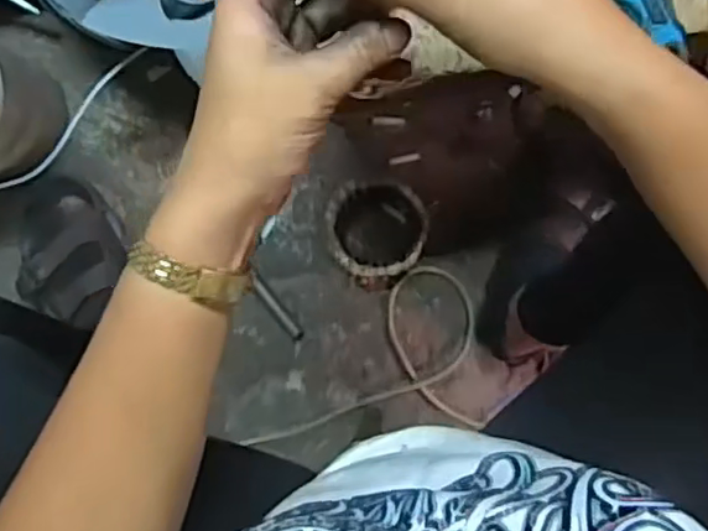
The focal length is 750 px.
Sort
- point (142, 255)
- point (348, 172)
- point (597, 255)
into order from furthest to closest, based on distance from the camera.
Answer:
1. point (348, 172)
2. point (597, 255)
3. point (142, 255)

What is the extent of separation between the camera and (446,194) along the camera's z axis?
787 millimetres

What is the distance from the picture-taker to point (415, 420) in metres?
0.810

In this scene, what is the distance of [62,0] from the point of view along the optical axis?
624 mm

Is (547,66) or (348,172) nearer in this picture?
(547,66)

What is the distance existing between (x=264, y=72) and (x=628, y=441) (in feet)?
1.273

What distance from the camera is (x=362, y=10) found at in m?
0.322

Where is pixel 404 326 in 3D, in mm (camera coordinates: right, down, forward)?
(55, 64, 805)

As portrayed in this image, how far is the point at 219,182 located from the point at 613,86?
15.8 centimetres

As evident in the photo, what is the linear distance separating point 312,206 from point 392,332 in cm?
16.0

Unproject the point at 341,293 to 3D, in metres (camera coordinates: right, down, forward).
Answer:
(-0.013, 0.029, 0.799)

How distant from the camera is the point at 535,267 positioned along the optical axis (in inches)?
27.01

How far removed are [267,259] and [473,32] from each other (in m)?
0.534

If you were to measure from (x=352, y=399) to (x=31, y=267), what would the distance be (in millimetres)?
358

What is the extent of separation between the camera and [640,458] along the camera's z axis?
1.731ft

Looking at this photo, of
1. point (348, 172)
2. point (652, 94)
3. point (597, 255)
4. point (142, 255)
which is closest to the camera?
point (652, 94)

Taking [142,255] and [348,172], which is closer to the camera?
[142,255]

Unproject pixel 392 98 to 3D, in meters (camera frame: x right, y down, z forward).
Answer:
(0.042, -0.176, 0.777)

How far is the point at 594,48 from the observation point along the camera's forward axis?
0.272 metres

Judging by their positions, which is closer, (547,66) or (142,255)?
(547,66)

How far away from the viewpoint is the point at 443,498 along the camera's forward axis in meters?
0.314

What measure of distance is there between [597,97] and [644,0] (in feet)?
0.607

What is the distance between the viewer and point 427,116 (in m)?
0.777
